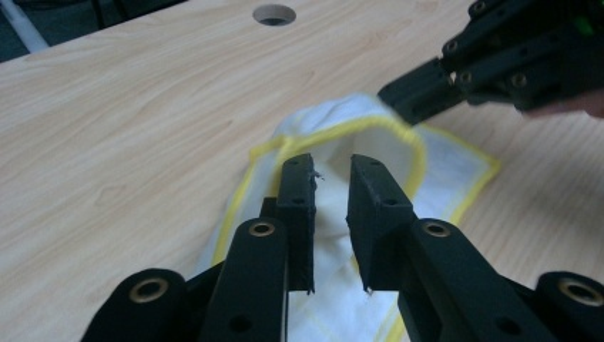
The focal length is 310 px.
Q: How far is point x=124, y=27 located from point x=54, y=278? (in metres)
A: About 0.262 m.
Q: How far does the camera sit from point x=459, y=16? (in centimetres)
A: 38.3 cm, roughly.
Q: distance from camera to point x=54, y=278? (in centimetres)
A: Depth: 17.5 cm.
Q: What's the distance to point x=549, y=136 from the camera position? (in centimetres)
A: Approximately 26.8 cm.
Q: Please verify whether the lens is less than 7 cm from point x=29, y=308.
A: nope
